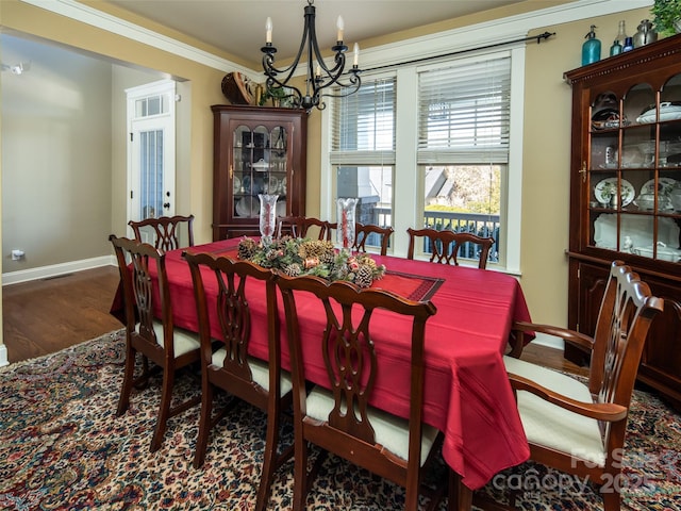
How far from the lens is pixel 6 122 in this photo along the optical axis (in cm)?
440

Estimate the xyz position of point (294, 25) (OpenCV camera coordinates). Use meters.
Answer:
(-0.42, -2.09, 3.30)

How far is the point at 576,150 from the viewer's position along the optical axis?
8.68 ft

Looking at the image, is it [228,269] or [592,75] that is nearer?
[228,269]

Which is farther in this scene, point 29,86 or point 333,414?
point 29,86

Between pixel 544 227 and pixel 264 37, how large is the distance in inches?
124

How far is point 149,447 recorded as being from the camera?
1790mm

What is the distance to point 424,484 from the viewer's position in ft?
4.93

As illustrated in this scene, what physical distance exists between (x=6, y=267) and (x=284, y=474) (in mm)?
5015

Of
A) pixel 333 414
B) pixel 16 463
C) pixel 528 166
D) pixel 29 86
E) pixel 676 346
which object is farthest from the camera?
pixel 29 86

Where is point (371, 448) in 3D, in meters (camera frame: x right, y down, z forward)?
(0.10, 0.63, 1.20)

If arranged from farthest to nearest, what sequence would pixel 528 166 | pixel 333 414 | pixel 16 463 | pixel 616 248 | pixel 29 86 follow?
pixel 29 86, pixel 528 166, pixel 616 248, pixel 16 463, pixel 333 414

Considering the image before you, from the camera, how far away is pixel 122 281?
199 cm

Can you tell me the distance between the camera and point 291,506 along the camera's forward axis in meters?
1.47

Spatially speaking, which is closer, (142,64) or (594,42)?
(594,42)

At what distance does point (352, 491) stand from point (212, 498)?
58 centimetres

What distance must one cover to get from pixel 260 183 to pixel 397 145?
1.57m

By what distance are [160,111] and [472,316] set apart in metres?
4.92

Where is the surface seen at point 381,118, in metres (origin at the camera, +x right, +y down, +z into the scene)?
(0.41, -1.36, 3.62)

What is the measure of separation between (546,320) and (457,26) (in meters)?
2.63

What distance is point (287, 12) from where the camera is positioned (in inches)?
120

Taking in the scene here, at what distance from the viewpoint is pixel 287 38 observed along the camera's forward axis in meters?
3.60

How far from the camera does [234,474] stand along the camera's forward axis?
5.37ft
